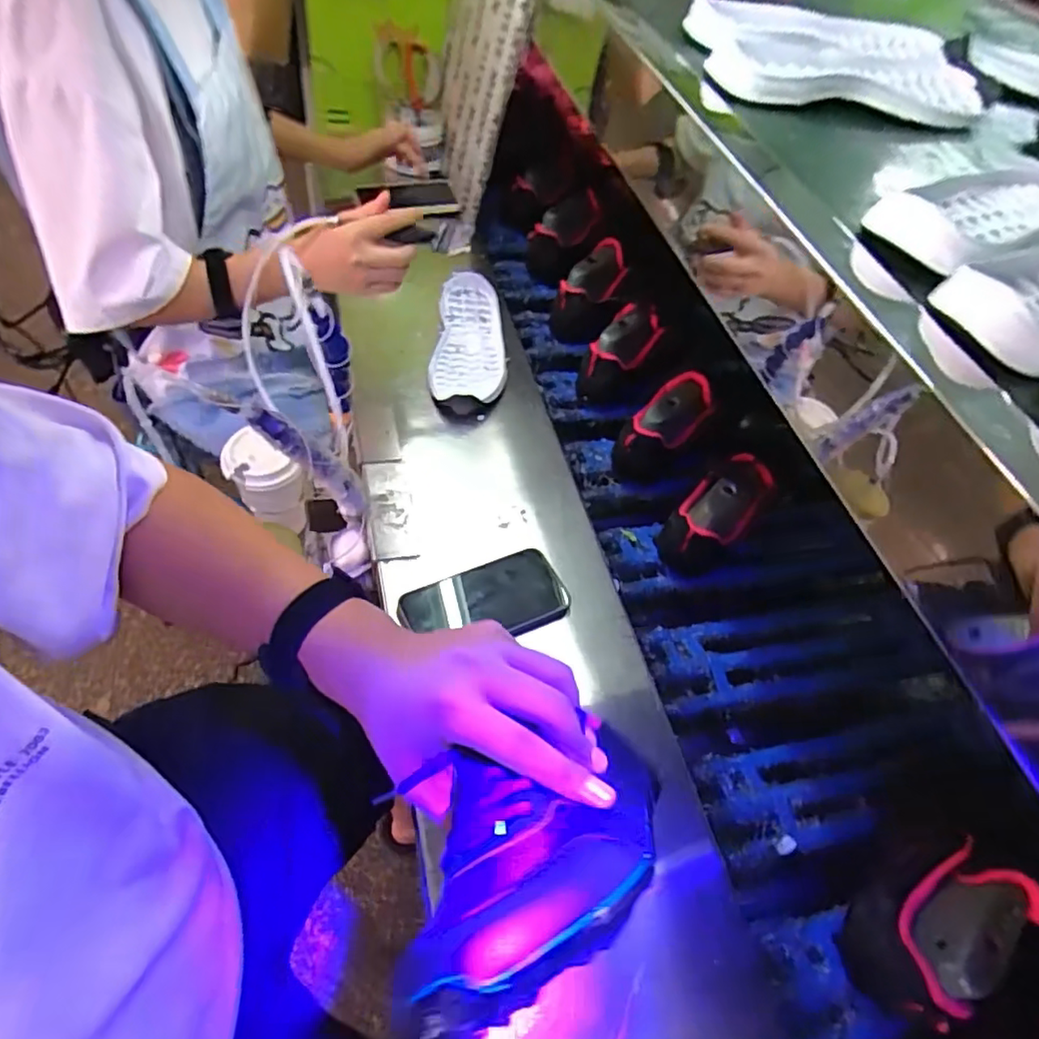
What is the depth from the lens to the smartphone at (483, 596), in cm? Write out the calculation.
Edges: (405, 626), (555, 571)
Physical span across the view ~ 15.8 cm
Apparent span = sqrt((555 - 405)**2 + (626 - 571)**2) = 160 px
Focal length ~ 610 px
Depth = focal length * physical span / apparent span = 610 * 15.8 / 160 = 60.2 cm
